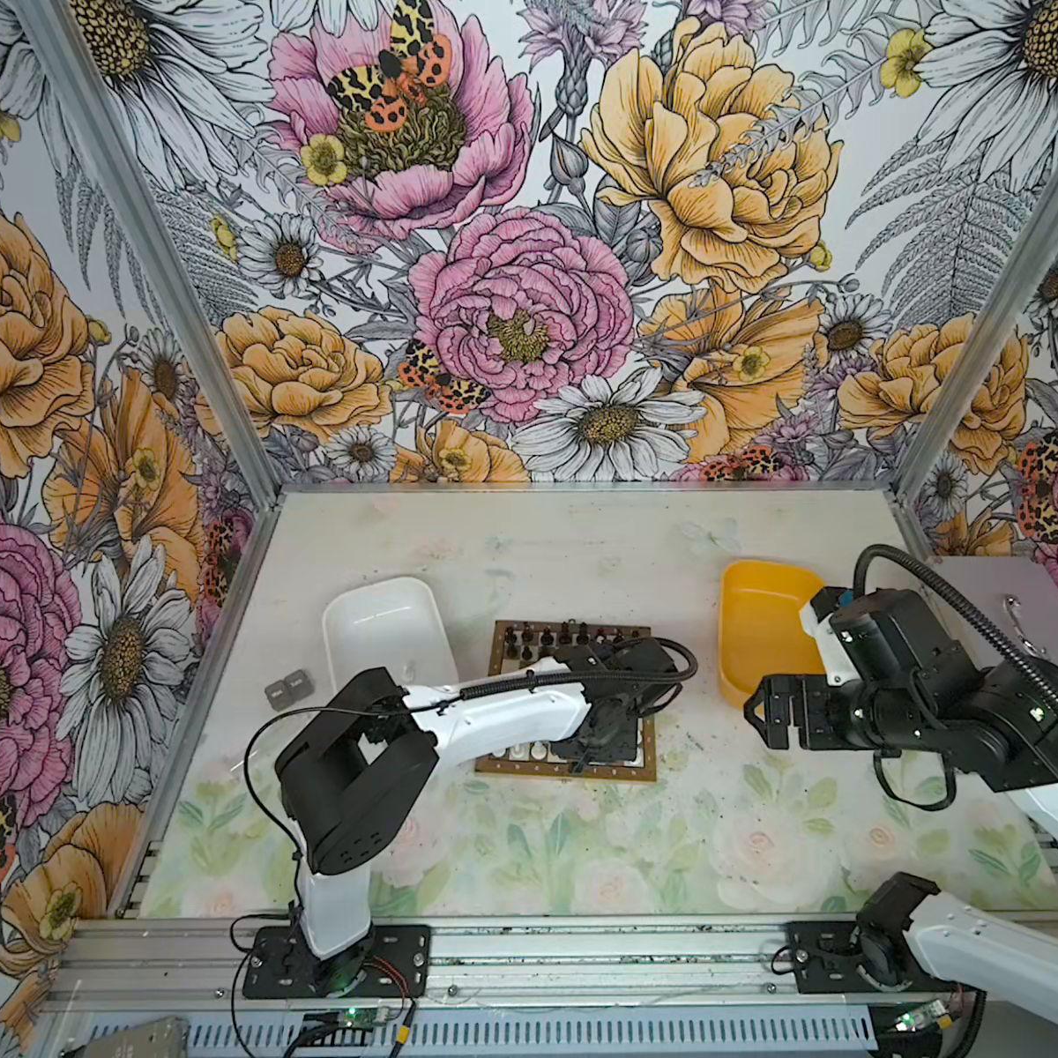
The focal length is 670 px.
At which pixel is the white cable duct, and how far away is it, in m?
(806, 1035), 0.713 m
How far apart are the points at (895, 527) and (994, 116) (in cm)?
63.2
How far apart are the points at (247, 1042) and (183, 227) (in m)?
1.00
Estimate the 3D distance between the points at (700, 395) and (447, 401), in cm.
43.3
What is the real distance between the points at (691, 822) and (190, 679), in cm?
77.1
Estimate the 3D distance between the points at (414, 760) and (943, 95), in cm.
96.4
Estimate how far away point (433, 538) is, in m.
1.17
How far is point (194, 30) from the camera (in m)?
0.76
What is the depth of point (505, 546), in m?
1.16
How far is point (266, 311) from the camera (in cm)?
102.2
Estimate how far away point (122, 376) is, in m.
0.87
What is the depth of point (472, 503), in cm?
124.7
